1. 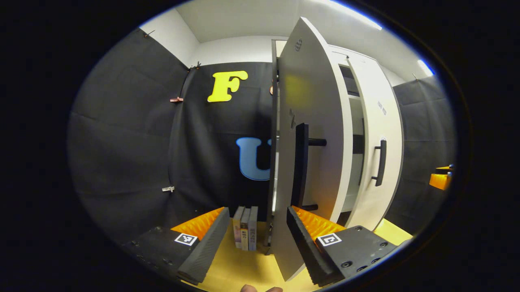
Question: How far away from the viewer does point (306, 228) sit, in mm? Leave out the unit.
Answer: 87

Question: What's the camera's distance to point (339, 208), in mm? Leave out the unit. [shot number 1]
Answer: 130

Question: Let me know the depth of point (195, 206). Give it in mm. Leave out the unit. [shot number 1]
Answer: 831

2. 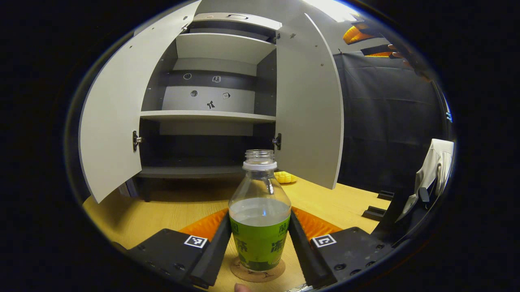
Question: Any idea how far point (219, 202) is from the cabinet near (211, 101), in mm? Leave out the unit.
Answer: 548

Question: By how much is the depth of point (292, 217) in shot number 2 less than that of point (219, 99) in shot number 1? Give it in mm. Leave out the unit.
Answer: 786

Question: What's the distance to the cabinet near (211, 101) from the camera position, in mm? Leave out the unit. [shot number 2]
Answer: 612

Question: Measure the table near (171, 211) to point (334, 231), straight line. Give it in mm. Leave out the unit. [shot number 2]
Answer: 431

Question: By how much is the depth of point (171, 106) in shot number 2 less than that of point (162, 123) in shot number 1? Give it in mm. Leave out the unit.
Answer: 165

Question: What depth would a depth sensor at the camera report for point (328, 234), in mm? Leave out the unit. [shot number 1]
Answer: 66

